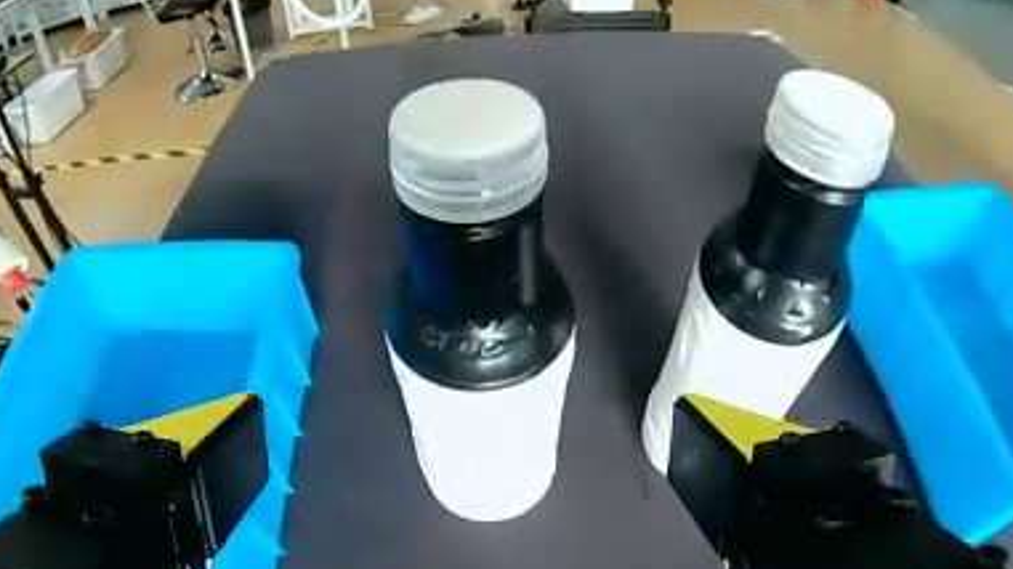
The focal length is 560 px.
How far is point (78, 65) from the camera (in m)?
2.371
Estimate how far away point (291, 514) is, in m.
0.237
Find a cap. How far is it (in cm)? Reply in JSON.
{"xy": [466, 142], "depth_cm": 12.8}
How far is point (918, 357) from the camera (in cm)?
23.7
